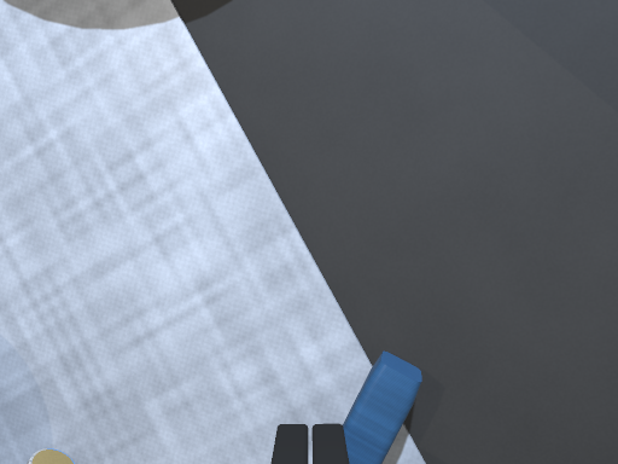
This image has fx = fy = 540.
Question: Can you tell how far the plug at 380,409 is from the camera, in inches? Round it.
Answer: 5 inches

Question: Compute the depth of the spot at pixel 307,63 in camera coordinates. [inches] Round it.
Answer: 6 inches

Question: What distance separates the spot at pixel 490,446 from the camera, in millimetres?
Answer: 142 millimetres

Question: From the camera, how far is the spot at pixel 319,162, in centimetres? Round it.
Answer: 15 centimetres

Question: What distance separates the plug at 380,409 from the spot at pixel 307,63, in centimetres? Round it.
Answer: 9 centimetres

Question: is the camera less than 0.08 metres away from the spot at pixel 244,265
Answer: Nope

